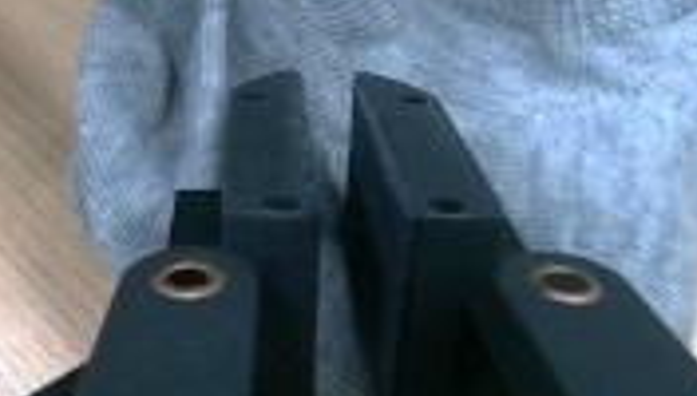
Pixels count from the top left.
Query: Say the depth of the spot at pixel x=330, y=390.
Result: 0.091 m.
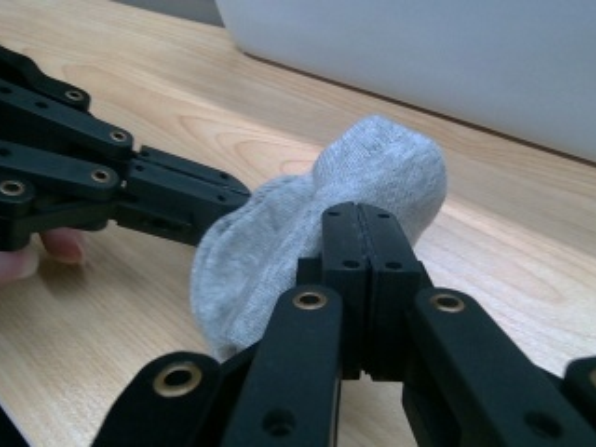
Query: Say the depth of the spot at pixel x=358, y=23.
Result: 0.179 m.
